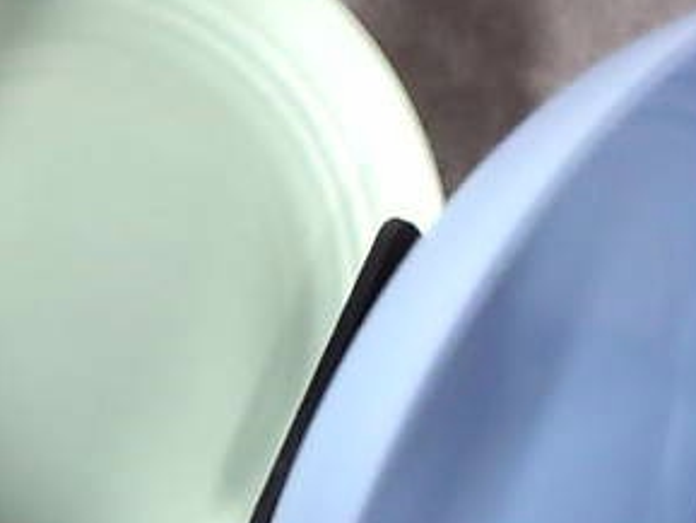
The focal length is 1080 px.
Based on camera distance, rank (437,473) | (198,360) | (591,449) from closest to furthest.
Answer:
(437,473) → (591,449) → (198,360)

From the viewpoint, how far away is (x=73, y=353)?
0.903 feet

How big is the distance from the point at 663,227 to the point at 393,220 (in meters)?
0.095

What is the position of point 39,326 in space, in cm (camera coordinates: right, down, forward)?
(-7.8, 1.6, 27.1)

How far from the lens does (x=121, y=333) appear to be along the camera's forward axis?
0.282 meters

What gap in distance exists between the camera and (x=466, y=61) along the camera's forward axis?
13.46 inches

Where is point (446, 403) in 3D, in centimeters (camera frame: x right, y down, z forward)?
(1.3, 1.9, 14.5)

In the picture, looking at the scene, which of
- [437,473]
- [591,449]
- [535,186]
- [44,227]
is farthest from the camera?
[44,227]

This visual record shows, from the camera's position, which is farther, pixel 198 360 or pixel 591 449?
pixel 198 360

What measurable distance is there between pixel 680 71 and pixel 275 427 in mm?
177

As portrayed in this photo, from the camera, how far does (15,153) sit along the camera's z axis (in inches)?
10.39

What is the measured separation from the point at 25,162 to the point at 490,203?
17.5 centimetres

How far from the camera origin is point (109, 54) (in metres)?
0.271

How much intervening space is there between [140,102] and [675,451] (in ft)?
0.509

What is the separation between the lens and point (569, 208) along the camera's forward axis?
151 millimetres

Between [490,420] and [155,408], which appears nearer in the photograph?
[490,420]

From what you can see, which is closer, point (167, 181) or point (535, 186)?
point (535, 186)

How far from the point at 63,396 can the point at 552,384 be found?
151 mm

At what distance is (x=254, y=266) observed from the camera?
0.301 m

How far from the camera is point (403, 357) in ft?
0.356

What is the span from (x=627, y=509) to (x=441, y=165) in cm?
15.8

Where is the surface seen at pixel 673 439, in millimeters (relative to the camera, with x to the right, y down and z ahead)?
(60, 33, 201)

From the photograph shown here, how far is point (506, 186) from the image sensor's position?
0.392ft
